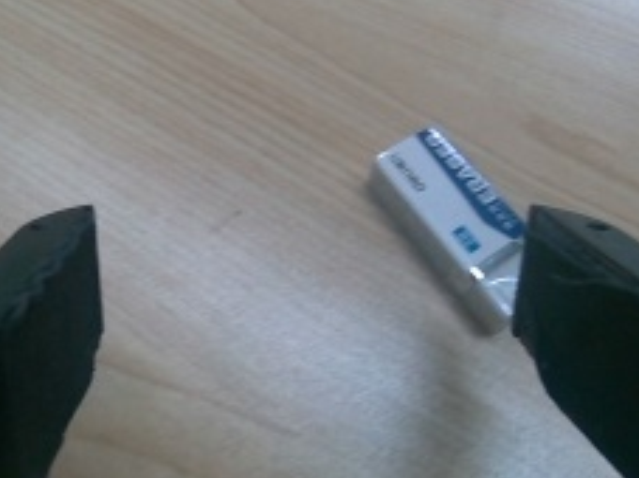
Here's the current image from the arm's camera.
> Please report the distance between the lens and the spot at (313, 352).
About 5.0 in from the camera.
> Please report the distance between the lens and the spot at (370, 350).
About 5.0 in from the camera.
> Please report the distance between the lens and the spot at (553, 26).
About 6.6 in from the camera.
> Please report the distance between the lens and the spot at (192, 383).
About 4.8 in from the camera.
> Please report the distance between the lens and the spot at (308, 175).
About 5.6 in from the camera.
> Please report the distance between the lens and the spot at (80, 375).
About 3.3 in from the camera.
